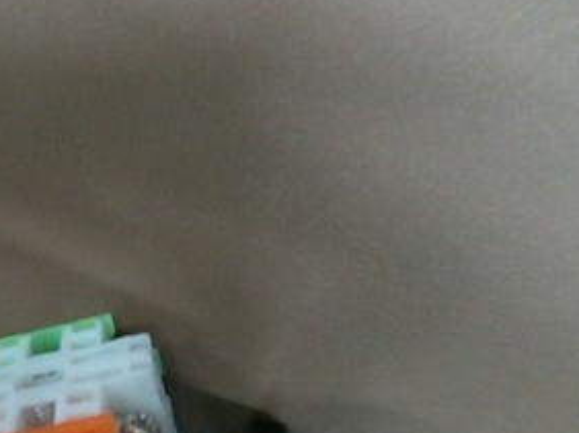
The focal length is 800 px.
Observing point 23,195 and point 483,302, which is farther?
point 483,302

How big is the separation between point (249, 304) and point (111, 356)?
0.03 metres

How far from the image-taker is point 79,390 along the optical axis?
130 millimetres

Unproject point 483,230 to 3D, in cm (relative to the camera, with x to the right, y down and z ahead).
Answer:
(3.4, 0.2, 15.1)

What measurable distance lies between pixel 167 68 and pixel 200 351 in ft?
0.18

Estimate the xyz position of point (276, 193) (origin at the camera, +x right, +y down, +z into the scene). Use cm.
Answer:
(-0.3, -0.4, 13.9)

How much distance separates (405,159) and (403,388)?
0.05 metres

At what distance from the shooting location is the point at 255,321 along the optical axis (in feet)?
0.49

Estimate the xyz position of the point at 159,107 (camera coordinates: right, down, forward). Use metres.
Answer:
(-0.021, -0.018, 0.128)

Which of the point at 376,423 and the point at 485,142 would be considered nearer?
the point at 485,142

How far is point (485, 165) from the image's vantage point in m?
0.14

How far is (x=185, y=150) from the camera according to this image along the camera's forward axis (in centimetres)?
13.2

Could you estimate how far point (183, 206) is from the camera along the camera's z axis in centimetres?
13.6

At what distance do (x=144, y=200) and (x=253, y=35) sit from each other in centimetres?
3.3

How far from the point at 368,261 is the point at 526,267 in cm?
3.0

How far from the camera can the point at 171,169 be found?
13.3 centimetres

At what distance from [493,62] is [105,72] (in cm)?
6.4

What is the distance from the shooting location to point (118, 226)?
0.443ft

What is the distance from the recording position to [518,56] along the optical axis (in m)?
0.14

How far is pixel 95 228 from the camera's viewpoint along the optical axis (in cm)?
13.4
